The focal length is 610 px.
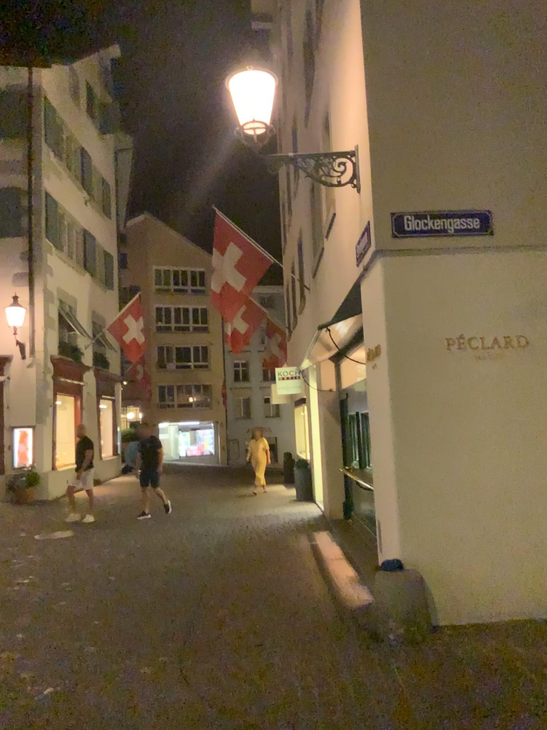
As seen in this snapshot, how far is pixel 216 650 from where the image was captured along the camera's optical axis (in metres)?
4.31

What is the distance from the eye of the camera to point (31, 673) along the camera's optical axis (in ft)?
13.2

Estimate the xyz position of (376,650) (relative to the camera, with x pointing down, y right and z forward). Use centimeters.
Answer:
(201, 71, 418)

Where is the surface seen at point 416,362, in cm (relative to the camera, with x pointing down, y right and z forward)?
(4, 117, 496)

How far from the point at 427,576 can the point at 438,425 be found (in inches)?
48.5

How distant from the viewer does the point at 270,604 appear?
4973mm

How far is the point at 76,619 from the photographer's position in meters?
4.83

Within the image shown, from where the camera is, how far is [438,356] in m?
4.92

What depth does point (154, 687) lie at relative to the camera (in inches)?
153

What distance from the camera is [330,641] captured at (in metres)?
4.31

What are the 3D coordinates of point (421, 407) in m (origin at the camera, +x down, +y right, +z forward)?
(0.41, 1.20, 4.89)

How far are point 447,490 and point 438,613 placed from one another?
1.03 meters

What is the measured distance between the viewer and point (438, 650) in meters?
4.15

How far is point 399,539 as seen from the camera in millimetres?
4965
